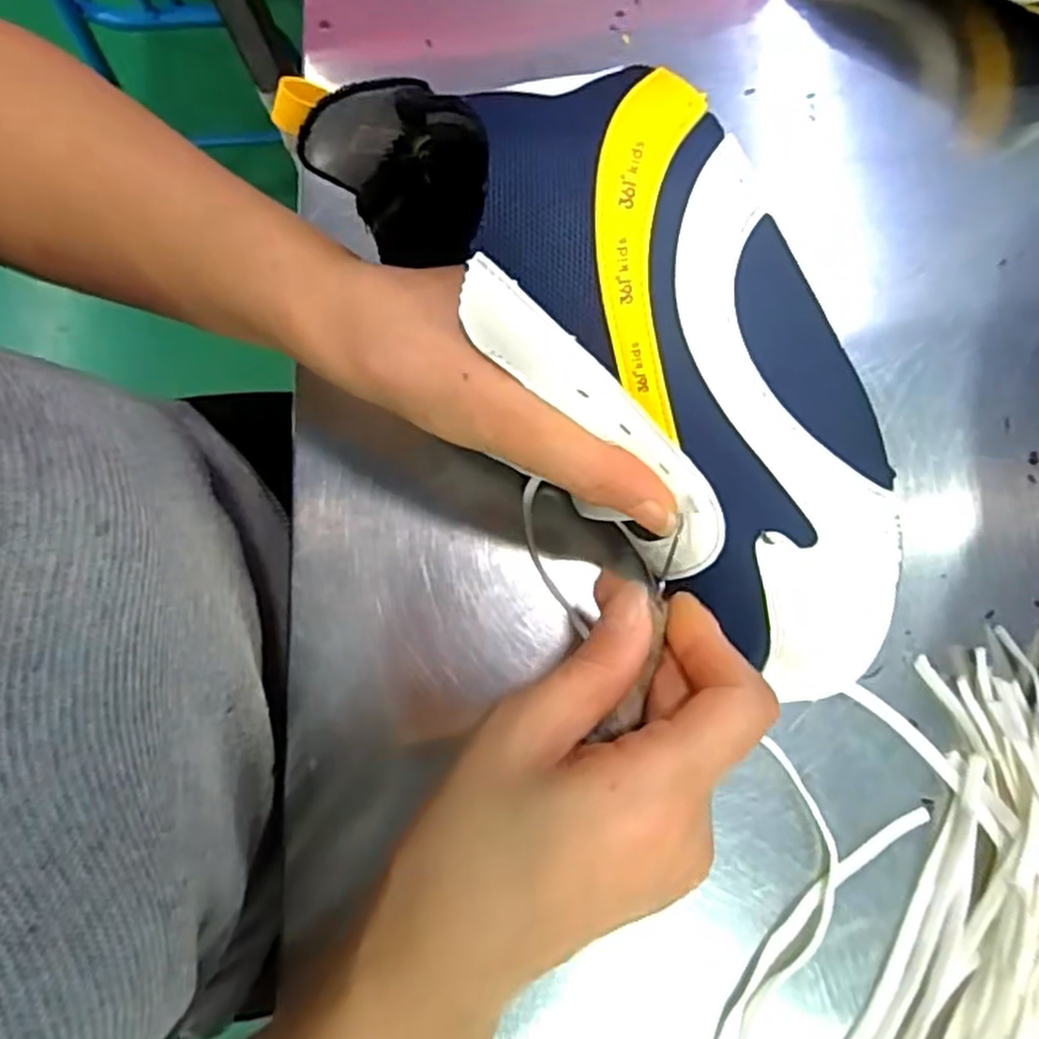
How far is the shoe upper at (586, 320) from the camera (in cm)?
25.3
